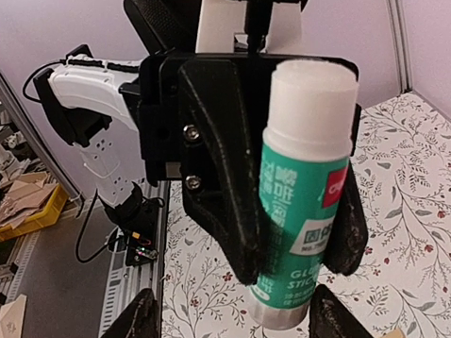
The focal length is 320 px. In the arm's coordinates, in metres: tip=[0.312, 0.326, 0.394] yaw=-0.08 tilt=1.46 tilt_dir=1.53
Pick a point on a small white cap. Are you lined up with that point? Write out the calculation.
Small white cap: at (314, 92)
Spot straight below the gripper: below the image
Gap right in the image ≈ 0.037 m
Gap up in the image ≈ 0.000 m
Image right, in the arm's axes = (cos(yaw), sin(yaw)) = (cos(-0.08), sin(-0.08)) = (0.997, -0.080)
Image up, in the arm's axes = (-sin(yaw), cos(yaw)) = (0.080, 0.997)
Move = gap right * image right + gap up * image up = 0.037 * (0.997, -0.080) + 0.000 * (0.080, 0.997) = (0.037, -0.003) m
Target = tip + move = (0.312, 0.326) + (0.037, -0.003) = (0.349, 0.323) m
Length of the move = sqrt(0.037^2 + (-0.003)^2) = 0.037 m
Lined up (within 0.02 m)? 0.037 >= 0.02, so no
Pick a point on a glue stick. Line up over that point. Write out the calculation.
Glue stick: at (308, 143)
Spot straight below the gripper: below the image
Gap right in the image ≈ 0.033 m
Gap up in the image ≈ -0.001 m
Image right, in the arm's axes = (cos(yaw), sin(yaw)) = (cos(-0.08), sin(-0.08)) = (0.997, -0.080)
Image up, in the arm's axes = (-sin(yaw), cos(yaw)) = (0.080, 0.997)
Move = gap right * image right + gap up * image up = 0.033 * (0.997, -0.080) + (-0.001) * (0.080, 0.997) = (0.033, -0.004) m
Target = tip + move = (0.312, 0.326) + (0.033, -0.004) = (0.345, 0.322) m
Length of the move = sqrt(0.033^2 + (-0.004)^2) = 0.033 m
Lined up before moving (within 0.02 m)? 0.033 >= 0.02, so no
